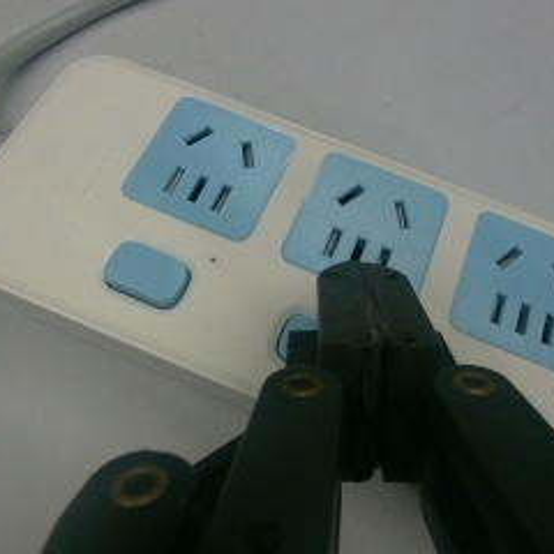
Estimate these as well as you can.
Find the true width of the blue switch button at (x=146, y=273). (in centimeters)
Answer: 1.2 cm
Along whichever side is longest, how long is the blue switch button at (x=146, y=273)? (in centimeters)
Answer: 1.9 cm
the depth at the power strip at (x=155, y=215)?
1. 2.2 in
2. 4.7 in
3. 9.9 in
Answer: 2
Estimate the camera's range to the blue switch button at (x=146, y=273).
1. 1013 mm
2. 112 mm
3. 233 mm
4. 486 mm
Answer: 2
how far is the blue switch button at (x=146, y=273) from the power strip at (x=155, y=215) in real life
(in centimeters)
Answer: 1.6 cm
